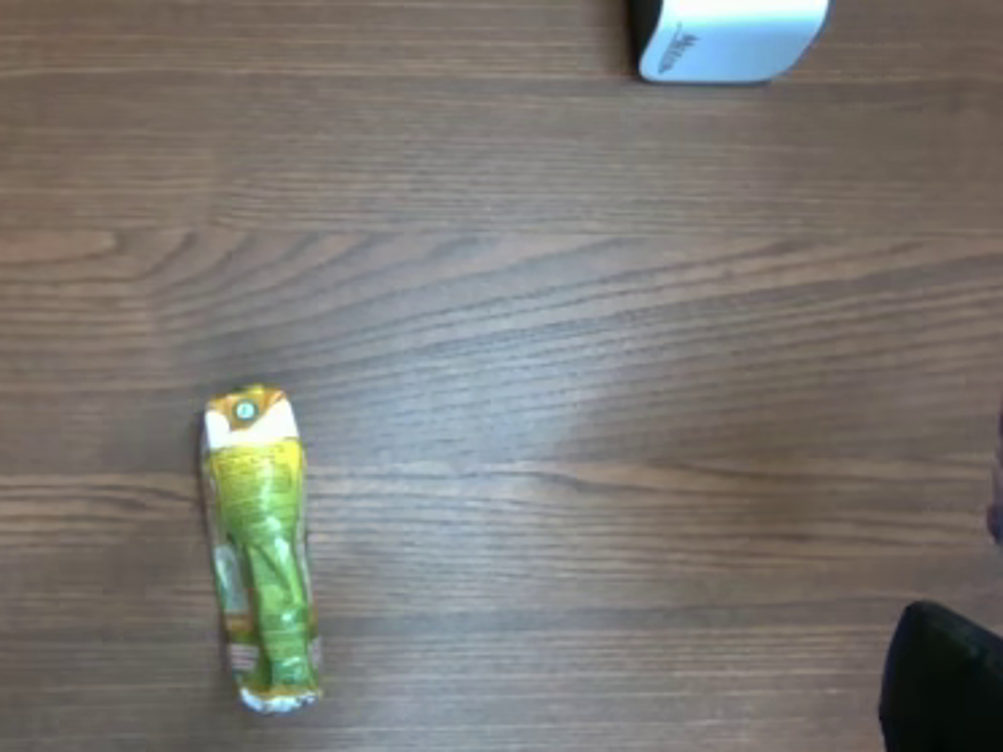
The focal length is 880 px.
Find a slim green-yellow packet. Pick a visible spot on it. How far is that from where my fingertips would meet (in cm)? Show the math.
Where the fingertips would meet: pixel (399, 652), depth ≈ 9.5 cm
Slim green-yellow packet: pixel (252, 446), depth ≈ 37.7 cm
Forward = object depth − fingertip depth = 37.7 − 9.5 = 28.2 cm
Right of the fingertips ≈ -6.6 cm
Down from the fingertips ≈ 1.1 cm
Straight-line distance = √(forward² + right² + down²) = √(28.2² + (-6.6)² + 1.1²) = 29.0 cm
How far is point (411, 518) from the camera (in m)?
0.436
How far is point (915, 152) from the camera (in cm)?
51.5
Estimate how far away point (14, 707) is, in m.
0.397
